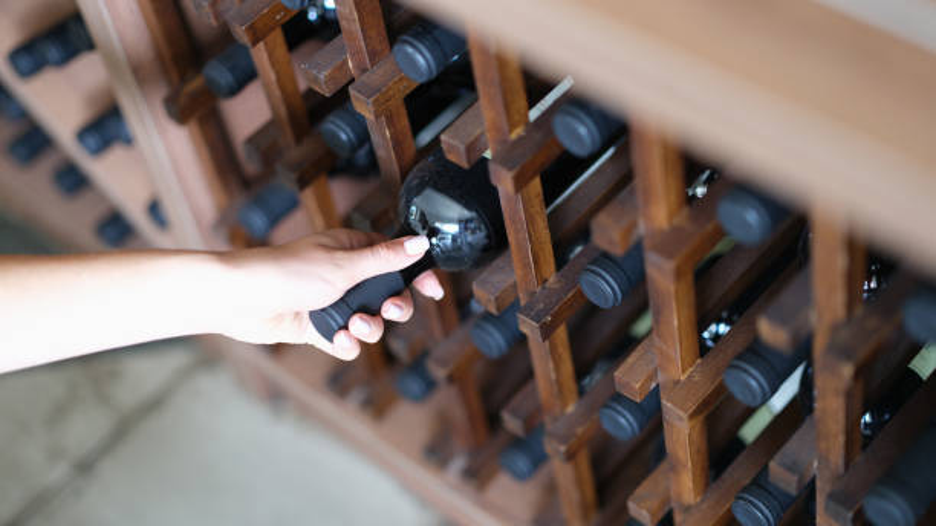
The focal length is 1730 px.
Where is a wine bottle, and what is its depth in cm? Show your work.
Location: (444, 227)
Endpoints: (315, 324), (575, 159)
Size in the image = √((575 − 315)² + (324 − 159)²) = 308 px
Real size ≈ 23.0 cm
Distance from the camera = focal length × real size ÷ size in the image = 1730 × 23.0 ÷ 308 = 129.2 cm
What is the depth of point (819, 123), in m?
0.897
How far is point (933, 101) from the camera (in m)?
0.905
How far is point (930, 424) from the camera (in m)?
1.167
